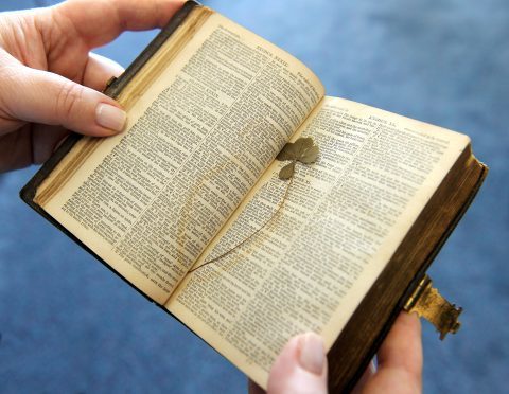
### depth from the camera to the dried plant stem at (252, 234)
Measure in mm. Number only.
286

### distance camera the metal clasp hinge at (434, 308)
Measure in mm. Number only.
284

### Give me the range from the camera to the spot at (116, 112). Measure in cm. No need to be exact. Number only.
29

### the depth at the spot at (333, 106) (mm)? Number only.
306

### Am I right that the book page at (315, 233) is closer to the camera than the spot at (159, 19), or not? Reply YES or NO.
YES

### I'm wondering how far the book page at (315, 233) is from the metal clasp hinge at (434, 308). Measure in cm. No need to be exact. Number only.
6

